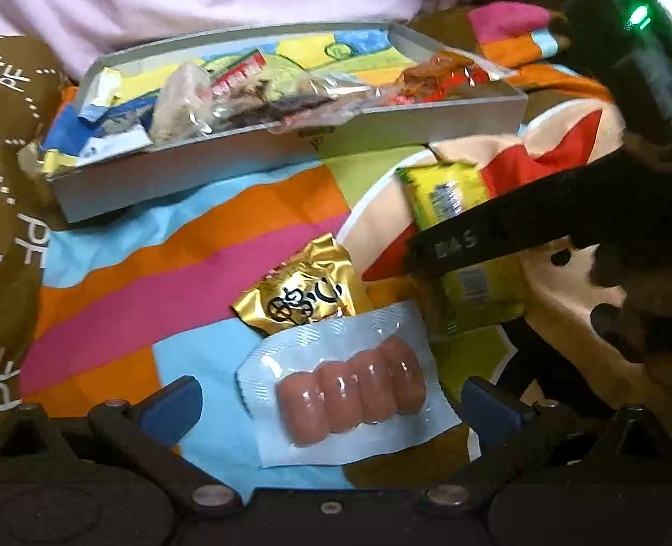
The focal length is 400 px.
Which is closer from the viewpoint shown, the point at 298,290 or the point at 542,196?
the point at 542,196

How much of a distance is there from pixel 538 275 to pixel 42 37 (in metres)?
0.492

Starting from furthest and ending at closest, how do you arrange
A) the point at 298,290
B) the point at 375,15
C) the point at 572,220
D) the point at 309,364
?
the point at 375,15, the point at 298,290, the point at 309,364, the point at 572,220

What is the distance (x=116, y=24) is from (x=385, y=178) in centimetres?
34.0

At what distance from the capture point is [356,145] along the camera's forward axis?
254 mm

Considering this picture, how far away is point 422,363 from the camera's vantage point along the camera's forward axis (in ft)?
0.588

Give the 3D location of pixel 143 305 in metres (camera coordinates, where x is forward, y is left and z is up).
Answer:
(0.177, 0.092, -0.015)

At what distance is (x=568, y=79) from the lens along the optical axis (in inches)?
12.54

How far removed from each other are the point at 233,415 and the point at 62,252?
0.160 m

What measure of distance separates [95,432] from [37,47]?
365mm

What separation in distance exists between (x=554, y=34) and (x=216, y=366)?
0.442 m

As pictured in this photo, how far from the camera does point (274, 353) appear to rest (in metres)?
0.167

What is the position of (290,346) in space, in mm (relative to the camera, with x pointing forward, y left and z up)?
(168, 19, -31)

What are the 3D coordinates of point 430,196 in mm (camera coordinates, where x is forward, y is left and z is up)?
(222, -53, 43)

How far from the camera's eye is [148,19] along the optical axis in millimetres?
328

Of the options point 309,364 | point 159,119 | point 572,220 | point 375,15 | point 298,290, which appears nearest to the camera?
point 572,220

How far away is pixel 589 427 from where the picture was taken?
0.079 meters

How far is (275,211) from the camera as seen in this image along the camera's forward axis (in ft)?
0.732

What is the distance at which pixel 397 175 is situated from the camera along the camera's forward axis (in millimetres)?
248

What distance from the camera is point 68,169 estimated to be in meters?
0.186

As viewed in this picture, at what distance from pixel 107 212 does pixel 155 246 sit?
62 millimetres

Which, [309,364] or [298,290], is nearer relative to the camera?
[309,364]

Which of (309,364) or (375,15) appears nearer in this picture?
(309,364)
